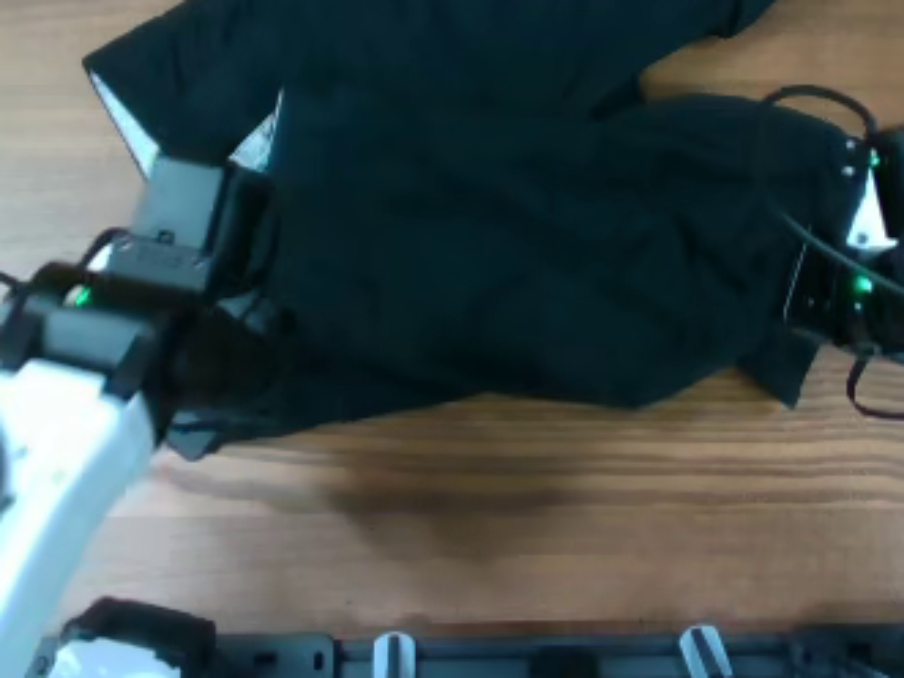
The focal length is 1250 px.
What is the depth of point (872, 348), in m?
0.740
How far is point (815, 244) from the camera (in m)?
0.728
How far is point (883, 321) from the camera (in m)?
0.679
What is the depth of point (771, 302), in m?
0.731
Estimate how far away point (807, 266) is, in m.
0.726
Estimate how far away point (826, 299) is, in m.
0.725
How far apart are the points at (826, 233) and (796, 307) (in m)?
0.047
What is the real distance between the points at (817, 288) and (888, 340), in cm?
5.5
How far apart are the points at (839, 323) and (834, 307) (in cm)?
1.1
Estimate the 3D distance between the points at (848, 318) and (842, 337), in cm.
2.7
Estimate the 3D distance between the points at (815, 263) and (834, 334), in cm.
4.4
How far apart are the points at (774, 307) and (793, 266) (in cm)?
2.6
